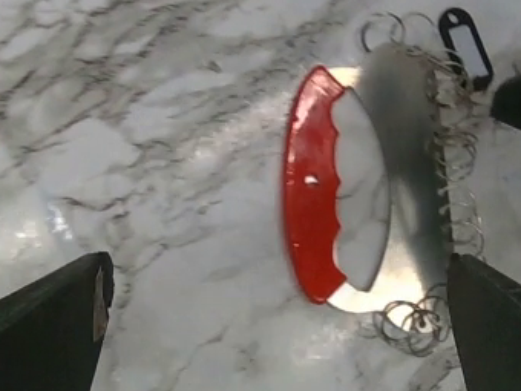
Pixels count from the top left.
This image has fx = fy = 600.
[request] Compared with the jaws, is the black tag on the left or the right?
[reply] Right!
